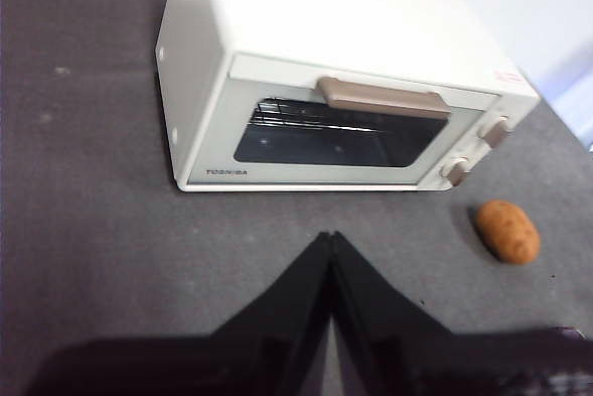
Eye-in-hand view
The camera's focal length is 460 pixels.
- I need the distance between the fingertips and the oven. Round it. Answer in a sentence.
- The Euclidean distance from the gripper fingertips to the oven is 0.26 meters.
